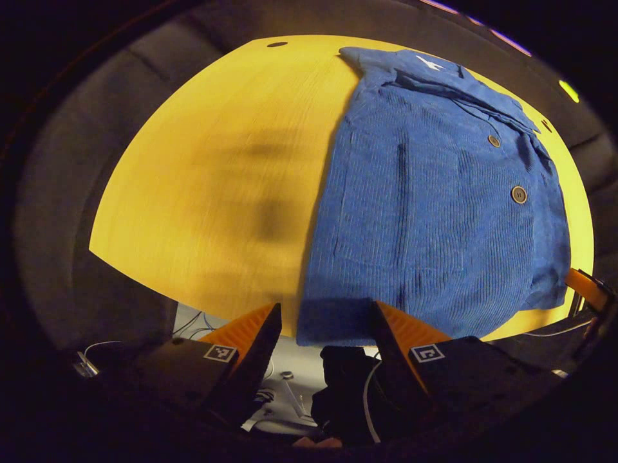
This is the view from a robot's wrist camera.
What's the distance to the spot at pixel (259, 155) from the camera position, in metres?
0.202 metres
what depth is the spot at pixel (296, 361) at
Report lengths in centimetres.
89.2 centimetres
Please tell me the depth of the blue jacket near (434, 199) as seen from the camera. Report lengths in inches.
6.4 inches
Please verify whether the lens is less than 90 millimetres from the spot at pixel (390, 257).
nope
